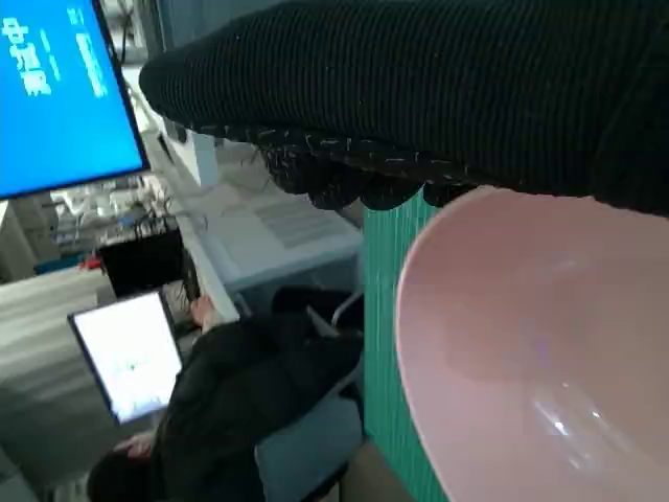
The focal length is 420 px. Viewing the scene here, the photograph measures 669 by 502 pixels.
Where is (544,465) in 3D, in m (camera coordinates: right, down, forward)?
(0.097, 0.100, 0.193)

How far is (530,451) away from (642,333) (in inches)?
3.01

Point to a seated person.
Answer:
(230,408)

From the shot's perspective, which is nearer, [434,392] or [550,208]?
[550,208]

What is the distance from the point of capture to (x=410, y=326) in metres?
0.20

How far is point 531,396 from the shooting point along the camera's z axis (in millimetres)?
204

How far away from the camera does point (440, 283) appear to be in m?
0.19

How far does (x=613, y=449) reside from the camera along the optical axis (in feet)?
0.59

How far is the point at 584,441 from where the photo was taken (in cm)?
18.8

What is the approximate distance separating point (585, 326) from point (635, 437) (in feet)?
0.15

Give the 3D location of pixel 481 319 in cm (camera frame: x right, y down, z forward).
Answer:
(7.0, 3.3, 20.0)

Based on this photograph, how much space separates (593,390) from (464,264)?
8.2cm

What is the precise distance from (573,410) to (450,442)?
5.9cm

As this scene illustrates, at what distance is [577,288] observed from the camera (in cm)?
17.8

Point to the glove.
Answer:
(440, 95)

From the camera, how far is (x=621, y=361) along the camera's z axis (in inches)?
6.86

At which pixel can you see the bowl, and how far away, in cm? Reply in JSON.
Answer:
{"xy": [543, 346], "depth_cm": 19.8}

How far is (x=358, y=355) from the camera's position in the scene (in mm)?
1031
